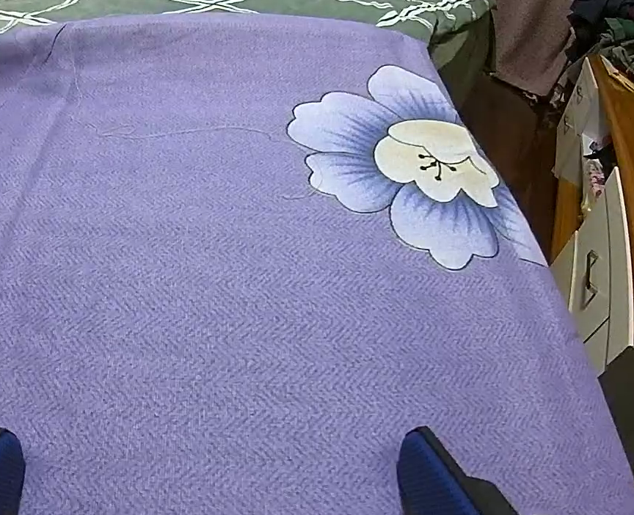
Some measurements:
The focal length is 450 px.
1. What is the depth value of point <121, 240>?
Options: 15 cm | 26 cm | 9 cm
15 cm
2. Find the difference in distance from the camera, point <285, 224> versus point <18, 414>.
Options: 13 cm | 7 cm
7 cm
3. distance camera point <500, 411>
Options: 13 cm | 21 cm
13 cm
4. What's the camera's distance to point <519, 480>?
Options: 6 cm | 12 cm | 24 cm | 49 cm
12 cm
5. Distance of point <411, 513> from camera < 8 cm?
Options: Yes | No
No
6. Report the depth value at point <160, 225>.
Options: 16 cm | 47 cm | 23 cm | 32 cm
16 cm
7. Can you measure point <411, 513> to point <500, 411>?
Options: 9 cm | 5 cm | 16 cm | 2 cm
5 cm
